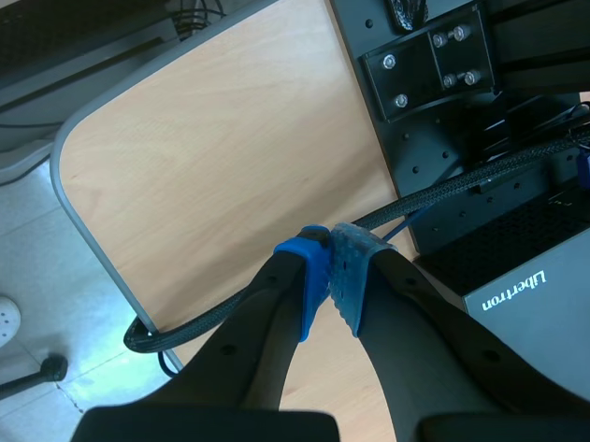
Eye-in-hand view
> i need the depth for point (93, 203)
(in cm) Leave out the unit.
27.5
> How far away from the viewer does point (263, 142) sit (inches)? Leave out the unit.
11.4
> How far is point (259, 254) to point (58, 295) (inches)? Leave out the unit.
37.9
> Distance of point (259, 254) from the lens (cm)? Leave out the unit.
31.3
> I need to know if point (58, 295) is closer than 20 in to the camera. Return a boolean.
False
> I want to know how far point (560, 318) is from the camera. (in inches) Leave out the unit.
11.9
